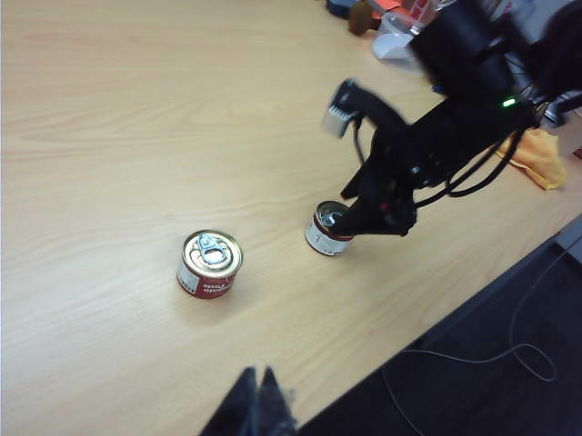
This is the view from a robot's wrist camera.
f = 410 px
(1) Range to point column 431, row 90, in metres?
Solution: 0.953
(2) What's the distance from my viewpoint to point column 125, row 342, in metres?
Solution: 0.332
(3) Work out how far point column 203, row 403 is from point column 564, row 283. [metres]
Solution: 2.052
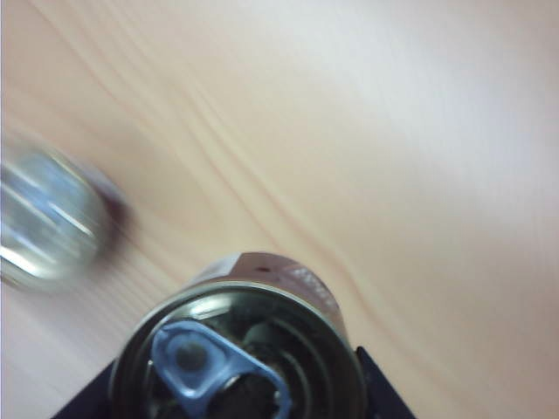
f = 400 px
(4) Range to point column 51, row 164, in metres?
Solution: 0.169
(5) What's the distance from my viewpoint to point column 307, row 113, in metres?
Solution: 0.203
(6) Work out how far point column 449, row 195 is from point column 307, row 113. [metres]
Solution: 0.082
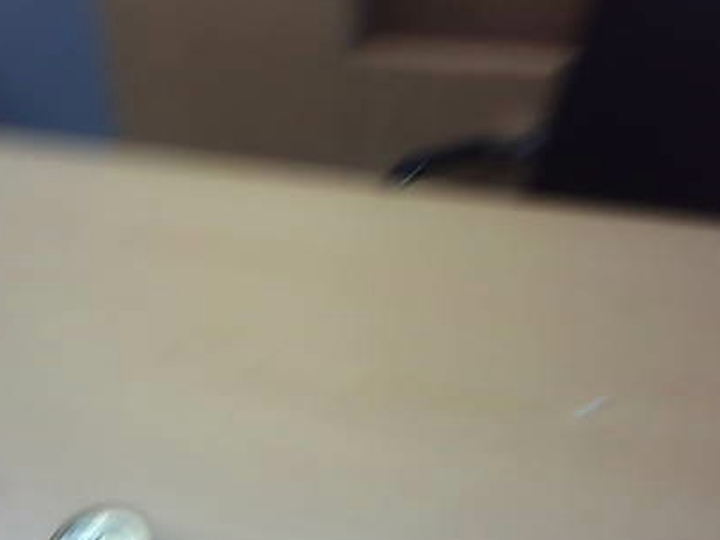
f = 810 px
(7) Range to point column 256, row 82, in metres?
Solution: 1.692
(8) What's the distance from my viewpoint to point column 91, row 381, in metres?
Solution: 0.595
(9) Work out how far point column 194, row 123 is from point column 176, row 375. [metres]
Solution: 1.244
